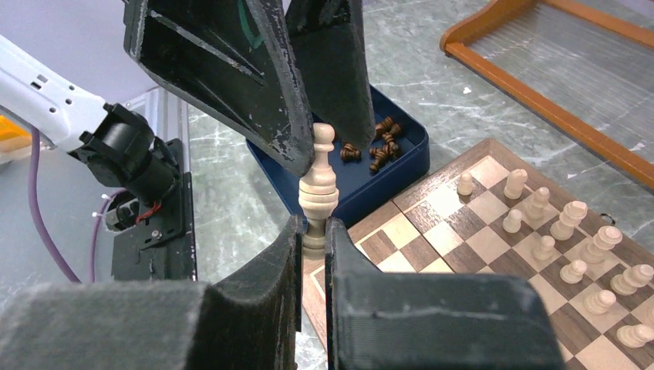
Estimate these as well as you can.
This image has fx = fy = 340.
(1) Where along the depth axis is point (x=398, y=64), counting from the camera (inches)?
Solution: Roughly 21.7 in
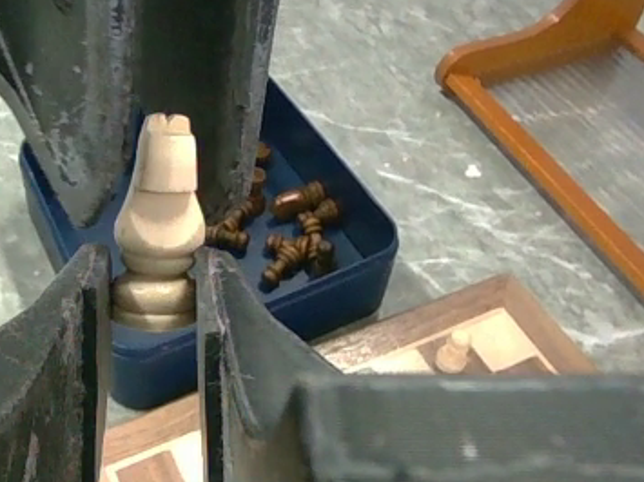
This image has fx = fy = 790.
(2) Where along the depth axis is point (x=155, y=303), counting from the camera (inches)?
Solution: Roughly 5.5 in
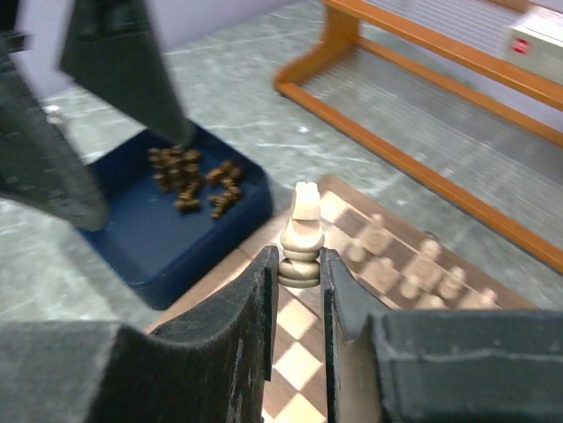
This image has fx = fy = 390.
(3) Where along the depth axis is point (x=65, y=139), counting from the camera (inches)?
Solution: Roughly 5.3 in
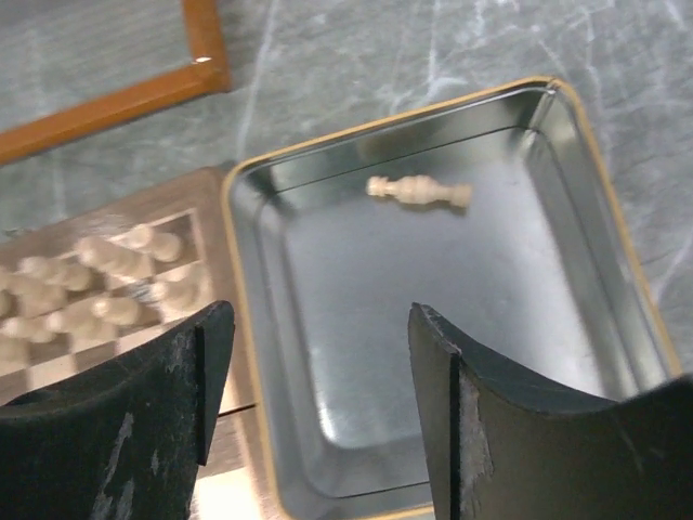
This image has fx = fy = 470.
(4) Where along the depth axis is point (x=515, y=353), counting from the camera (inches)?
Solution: Roughly 10.1 in
